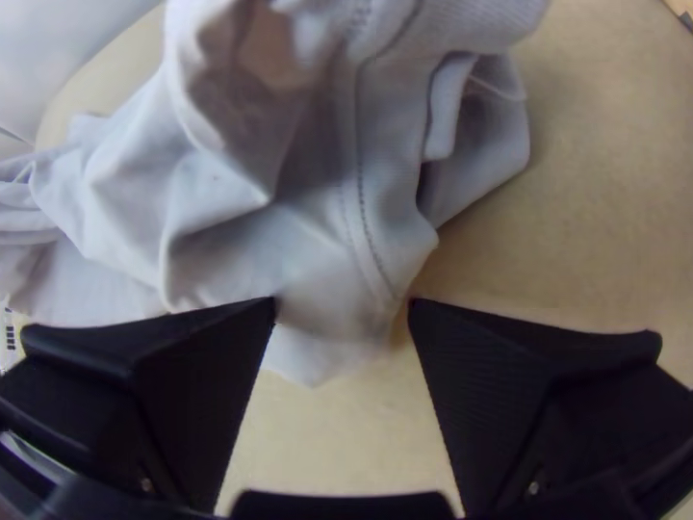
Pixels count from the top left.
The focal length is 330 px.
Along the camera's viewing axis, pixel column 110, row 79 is 11.3 inches out.
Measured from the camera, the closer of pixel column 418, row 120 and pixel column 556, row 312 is pixel column 418, row 120.
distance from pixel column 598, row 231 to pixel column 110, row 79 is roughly 19.1 inches
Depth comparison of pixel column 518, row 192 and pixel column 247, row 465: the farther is pixel column 247, row 465.
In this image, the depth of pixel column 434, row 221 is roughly 4.7 inches.
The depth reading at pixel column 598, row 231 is 4.3 inches.
